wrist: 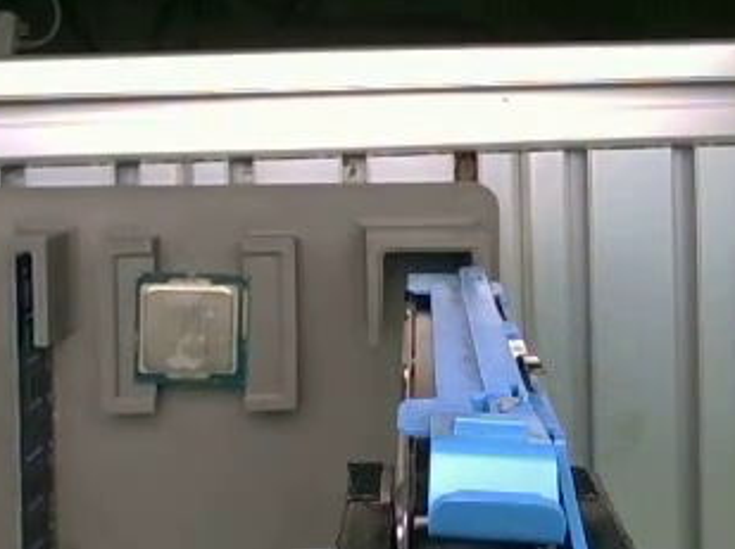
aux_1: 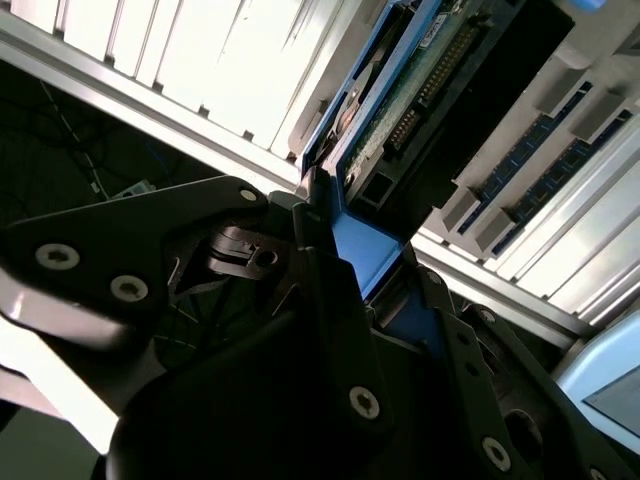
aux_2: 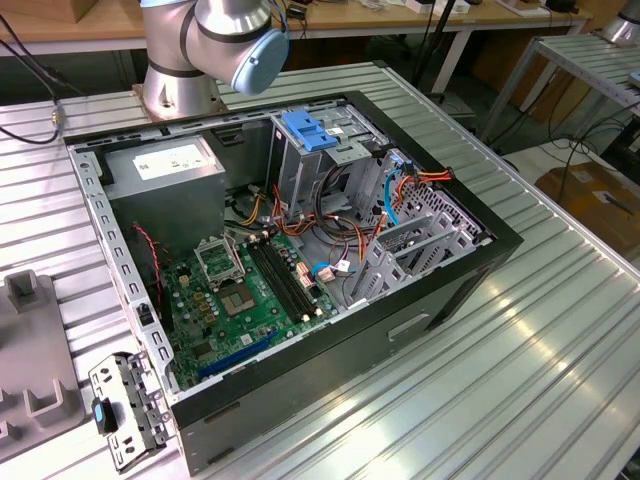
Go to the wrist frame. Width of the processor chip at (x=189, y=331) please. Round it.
4 centimeters
